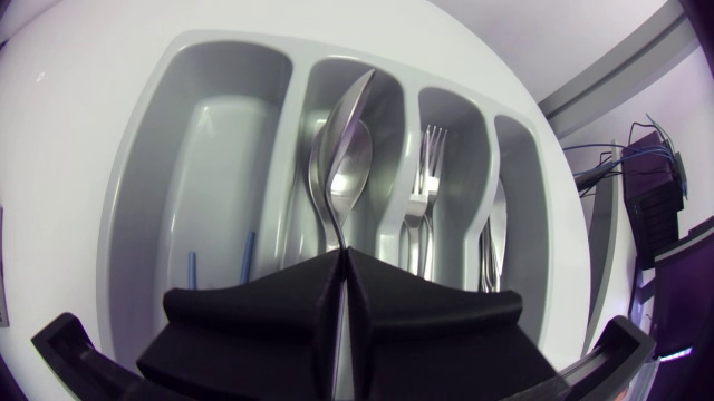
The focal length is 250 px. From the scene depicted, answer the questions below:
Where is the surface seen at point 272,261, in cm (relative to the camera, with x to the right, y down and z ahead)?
(-3.0, 3.0, 9.7)

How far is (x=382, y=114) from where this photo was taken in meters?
0.156

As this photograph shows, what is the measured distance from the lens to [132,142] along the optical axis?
0.295ft

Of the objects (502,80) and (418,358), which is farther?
(502,80)

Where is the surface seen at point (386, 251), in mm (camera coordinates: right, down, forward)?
(23, 37, 142)

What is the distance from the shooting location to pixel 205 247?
137 mm

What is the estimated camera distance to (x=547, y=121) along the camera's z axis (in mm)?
295

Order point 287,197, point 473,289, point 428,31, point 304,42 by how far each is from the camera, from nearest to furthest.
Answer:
point 287,197, point 304,42, point 473,289, point 428,31

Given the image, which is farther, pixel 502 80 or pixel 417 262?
pixel 502 80

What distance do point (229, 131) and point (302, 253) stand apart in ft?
0.321

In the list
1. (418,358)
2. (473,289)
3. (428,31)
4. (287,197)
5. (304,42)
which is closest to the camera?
(418,358)

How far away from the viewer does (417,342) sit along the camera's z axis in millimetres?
40

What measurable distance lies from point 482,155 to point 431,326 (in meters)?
0.147

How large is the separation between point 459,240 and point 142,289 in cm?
20.6

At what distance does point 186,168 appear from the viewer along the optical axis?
0.478ft

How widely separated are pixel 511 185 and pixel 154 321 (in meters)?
0.293

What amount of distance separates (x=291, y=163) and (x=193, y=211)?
84 millimetres

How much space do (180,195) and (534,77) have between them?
0.758 metres

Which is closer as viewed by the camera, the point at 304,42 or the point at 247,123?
the point at 304,42

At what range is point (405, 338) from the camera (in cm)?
4.0

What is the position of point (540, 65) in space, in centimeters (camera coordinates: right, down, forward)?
(48.6, -30.8, 44.0)

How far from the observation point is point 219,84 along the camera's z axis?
0.487ft

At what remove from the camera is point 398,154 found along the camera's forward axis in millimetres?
136
